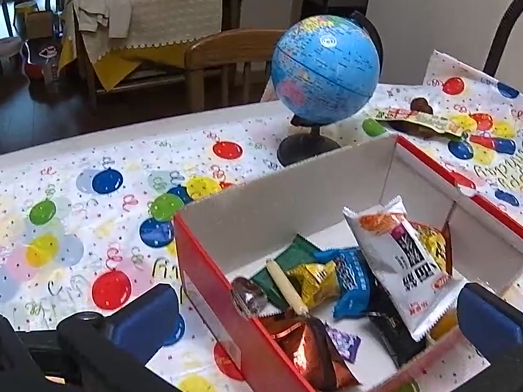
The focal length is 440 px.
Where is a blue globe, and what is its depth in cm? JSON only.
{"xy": [326, 74], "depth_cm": 48.5}
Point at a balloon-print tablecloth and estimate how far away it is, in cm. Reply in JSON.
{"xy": [31, 239], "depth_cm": 42.1}
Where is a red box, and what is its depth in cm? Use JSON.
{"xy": [217, 291], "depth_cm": 32.0}
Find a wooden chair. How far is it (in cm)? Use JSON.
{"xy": [229, 57], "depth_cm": 93.1}
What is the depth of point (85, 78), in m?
1.86
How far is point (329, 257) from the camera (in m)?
0.43
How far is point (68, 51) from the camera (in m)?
1.74
